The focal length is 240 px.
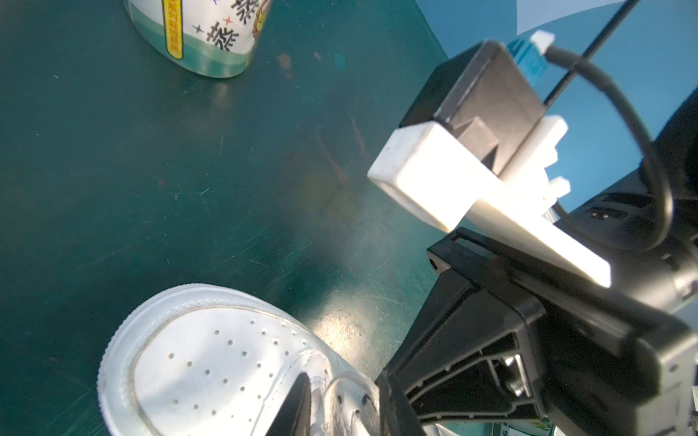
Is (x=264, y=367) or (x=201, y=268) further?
(x=201, y=268)

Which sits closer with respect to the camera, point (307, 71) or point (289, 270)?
point (289, 270)

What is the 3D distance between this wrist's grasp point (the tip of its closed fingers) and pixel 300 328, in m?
0.049

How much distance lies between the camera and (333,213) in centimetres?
21.9

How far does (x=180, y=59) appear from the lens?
0.157 meters

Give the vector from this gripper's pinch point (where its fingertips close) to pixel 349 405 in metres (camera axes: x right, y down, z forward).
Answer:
(0.004, 0.024, 0.025)

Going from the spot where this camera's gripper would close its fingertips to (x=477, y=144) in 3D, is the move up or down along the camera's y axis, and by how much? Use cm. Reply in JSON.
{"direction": "up", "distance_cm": 7.7}

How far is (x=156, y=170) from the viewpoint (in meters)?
0.149

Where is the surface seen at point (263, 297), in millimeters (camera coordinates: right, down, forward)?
(-57, 37, 174)

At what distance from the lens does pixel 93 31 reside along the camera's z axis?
0.467 feet

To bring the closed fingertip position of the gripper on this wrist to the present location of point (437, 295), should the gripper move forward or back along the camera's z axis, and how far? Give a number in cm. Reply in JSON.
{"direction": "forward", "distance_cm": 3.0}

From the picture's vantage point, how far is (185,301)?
110mm

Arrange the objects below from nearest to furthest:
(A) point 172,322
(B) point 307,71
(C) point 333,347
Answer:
(A) point 172,322, (C) point 333,347, (B) point 307,71

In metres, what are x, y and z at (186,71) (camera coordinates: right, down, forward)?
(-0.107, -0.108, 0.166)

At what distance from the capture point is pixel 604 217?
0.357 ft

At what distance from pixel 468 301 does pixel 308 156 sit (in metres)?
0.164

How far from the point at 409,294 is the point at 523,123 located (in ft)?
0.683

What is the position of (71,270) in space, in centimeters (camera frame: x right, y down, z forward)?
(-13.6, 1.3, 12.3)

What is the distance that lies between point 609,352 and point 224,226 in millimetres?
198

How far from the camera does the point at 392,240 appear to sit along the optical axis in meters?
0.256

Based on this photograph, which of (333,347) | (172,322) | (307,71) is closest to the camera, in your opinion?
(172,322)

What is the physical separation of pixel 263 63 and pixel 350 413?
0.788 ft

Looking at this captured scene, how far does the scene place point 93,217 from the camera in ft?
0.426

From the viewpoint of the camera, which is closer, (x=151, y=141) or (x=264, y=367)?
(x=264, y=367)

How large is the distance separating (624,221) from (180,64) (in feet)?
0.828

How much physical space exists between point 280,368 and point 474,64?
0.130 metres

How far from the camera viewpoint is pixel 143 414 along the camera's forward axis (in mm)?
93
